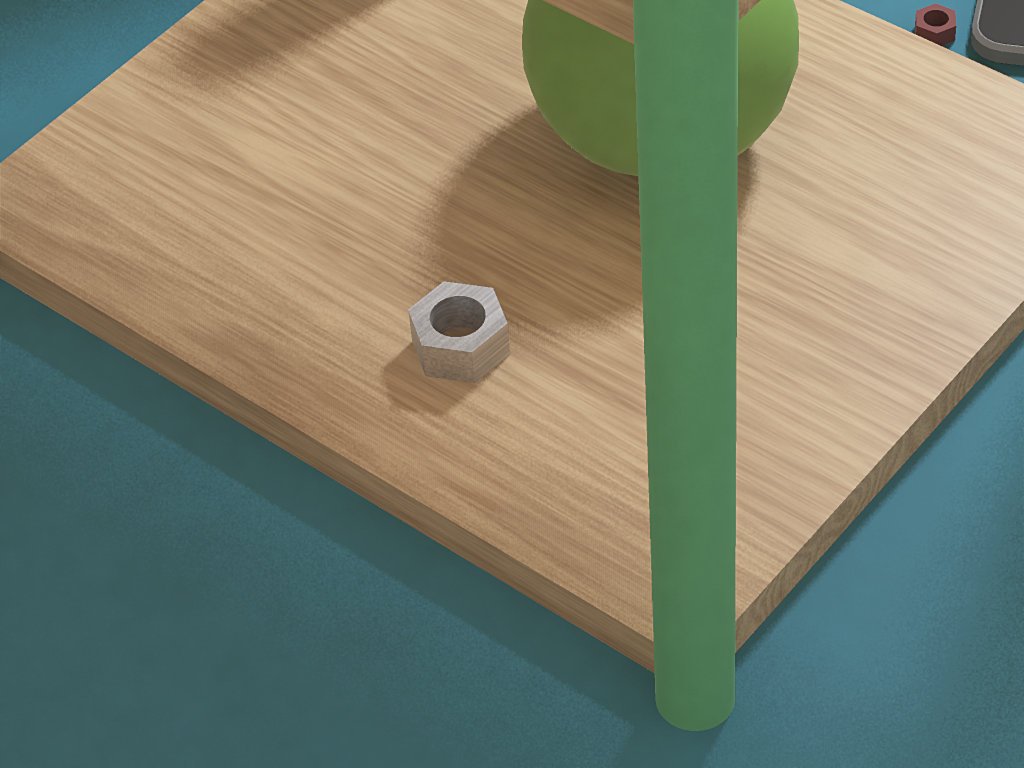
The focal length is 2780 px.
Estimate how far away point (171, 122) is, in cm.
88.3
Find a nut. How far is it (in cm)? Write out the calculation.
Location: (453, 314)
Edges: (441, 283), (477, 380)
Apparent span = sqrt((477 - 441)^2 + (380 - 283)^2) = 103 px
True span: about 3.1 cm
Depth = focal length * true span / apparent span = 2780 * 3.1 / 103 = 83.7 cm
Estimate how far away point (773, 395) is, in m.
0.793
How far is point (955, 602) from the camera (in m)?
0.759
